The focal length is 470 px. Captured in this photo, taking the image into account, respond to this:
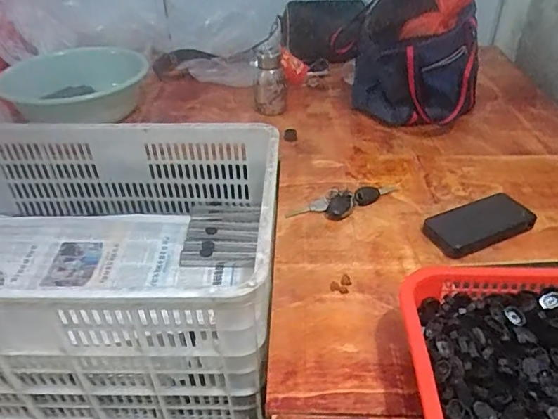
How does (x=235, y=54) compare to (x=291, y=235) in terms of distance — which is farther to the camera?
(x=235, y=54)

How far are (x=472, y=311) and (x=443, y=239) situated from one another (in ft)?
0.552

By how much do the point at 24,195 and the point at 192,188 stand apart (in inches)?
12.67

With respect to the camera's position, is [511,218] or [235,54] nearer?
[511,218]

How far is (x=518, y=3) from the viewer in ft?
3.969

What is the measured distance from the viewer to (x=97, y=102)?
0.783 metres

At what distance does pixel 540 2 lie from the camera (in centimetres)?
104.7

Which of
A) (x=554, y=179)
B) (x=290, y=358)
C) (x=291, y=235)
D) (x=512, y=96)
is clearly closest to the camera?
(x=290, y=358)

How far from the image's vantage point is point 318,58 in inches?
42.99

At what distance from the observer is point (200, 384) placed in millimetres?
629

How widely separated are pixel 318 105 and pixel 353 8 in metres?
0.209

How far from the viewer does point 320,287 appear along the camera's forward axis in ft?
1.999

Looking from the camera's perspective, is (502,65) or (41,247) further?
(502,65)

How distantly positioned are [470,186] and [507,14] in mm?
747

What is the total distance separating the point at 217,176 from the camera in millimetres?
873

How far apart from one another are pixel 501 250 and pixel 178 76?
0.775 meters

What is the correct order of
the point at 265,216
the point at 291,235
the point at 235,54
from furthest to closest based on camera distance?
the point at 235,54 → the point at 291,235 → the point at 265,216

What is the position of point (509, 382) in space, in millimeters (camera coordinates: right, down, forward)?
(210, 158, 425)

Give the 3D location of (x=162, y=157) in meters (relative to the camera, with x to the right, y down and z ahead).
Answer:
(-0.211, -0.094, 0.847)

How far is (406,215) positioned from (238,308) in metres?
0.322

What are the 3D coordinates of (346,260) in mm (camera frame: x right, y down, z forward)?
(94, 71, 650)

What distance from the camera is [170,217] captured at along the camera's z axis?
0.908 meters

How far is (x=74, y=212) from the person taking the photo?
928 mm
